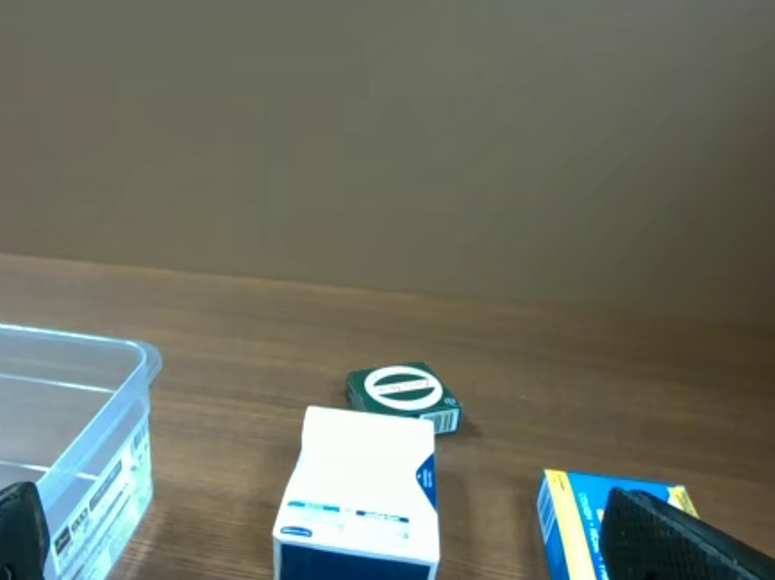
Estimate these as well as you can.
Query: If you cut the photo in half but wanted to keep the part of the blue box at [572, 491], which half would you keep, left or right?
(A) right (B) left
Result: (A) right
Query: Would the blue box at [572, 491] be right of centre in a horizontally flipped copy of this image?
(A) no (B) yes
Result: (A) no
